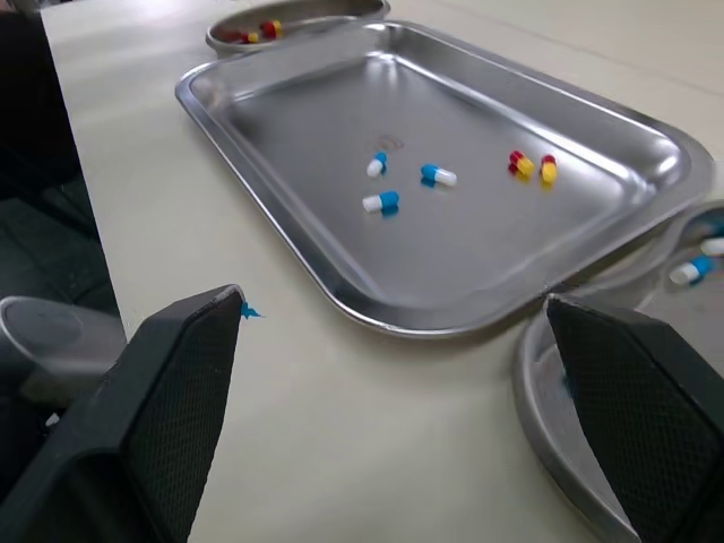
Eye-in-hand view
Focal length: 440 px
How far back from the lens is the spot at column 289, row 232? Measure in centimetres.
Approximately 19.8 cm
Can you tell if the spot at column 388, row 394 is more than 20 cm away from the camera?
No
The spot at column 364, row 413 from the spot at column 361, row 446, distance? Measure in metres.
Approximately 0.012 m
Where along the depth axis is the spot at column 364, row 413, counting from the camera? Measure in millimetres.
Approximately 162 mm
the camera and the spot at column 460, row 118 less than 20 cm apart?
No
